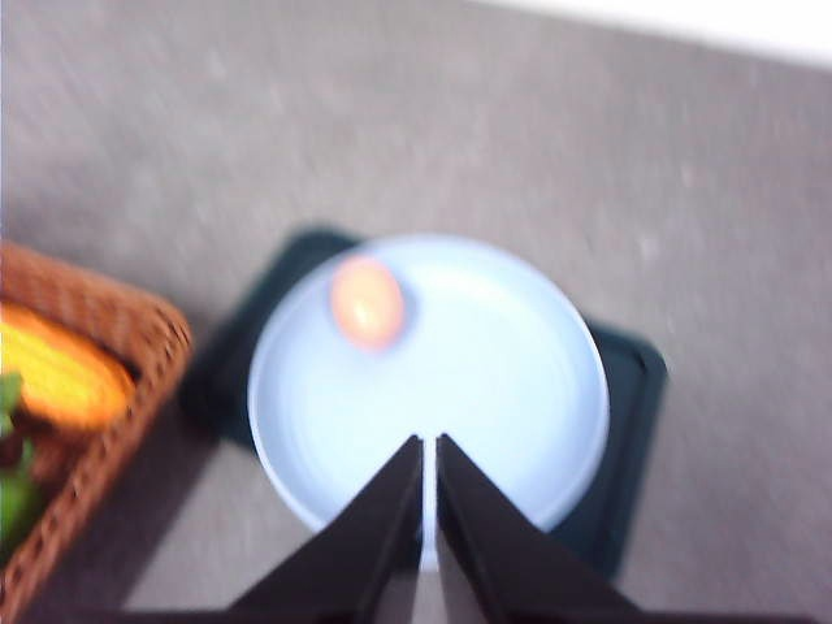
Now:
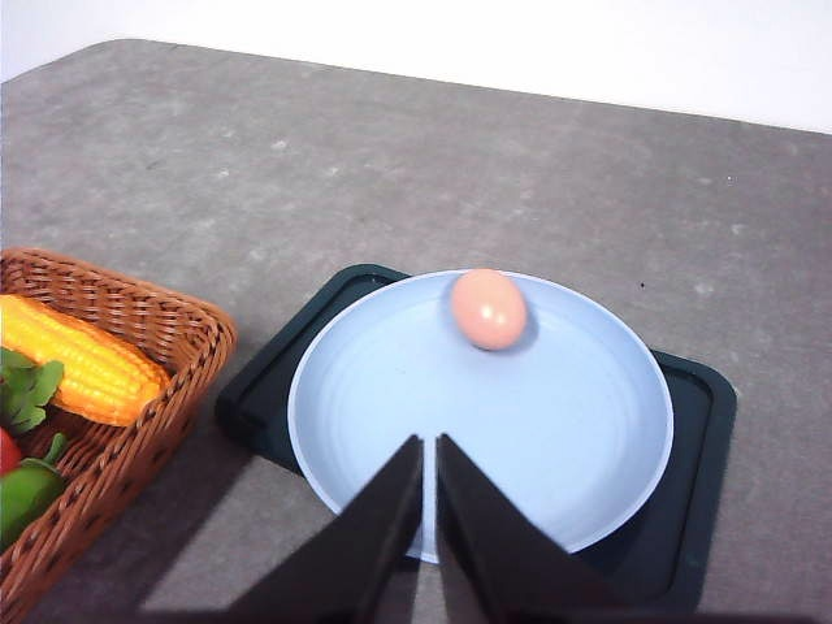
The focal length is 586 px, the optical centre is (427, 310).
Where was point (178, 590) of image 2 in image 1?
[162, 579]
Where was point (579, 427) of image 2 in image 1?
[523, 404]
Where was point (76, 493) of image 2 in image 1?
[55, 516]
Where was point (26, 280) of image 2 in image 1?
out of view
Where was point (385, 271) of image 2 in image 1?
[336, 230]
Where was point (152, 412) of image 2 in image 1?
[119, 433]
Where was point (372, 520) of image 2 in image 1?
on the gripper
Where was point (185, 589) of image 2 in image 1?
[168, 578]
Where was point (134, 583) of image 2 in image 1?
[122, 571]
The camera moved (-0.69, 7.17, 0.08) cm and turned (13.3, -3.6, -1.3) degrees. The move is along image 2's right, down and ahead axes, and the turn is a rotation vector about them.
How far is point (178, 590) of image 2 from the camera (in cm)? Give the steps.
Same point in image 1: (162, 579)
Lens distortion: small
With the camera's turn undone = (162, 579) rotated by (-13.3, 3.6, 1.3) degrees = (162, 749)
Parallax in y = 749 − 590 = 159 px
Pixels from centre = 749 − 310 = 439 px
Depth = (focal length × move down − pixels from centre × move ahead) / parallax = (586 × 7.17 − 439 × 0.08) / 159 = (4201.62 − 35.12) / 159 = 4166.5 / 159 = 26.2 cm
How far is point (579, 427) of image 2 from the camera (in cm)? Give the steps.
Same point in image 1: (523, 404)
Lens distortion: small
With the camera's turn undone = (523, 404) rotated by (-13.3, 3.6, 1.3) degrees = (565, 557)
Parallax in y = 557 − 427 = 130 px
Pixels from centre = 557 − 310 = 247 px
Depth = (focal length × move down − pixels from centre × move ahead) / parallax = (586 × 7.17 − 247 × 0.08) / 130 = (4201.62 − 19.76) / 130 = 4181.86 / 130 = 32.2 cm
